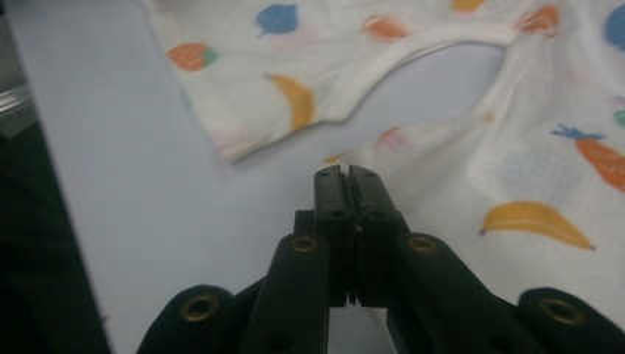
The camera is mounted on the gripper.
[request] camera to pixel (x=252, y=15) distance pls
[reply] About 211 mm.
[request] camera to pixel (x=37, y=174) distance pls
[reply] About 212 mm.
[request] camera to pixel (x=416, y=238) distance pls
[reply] About 75 mm.
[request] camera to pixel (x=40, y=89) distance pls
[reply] About 190 mm.
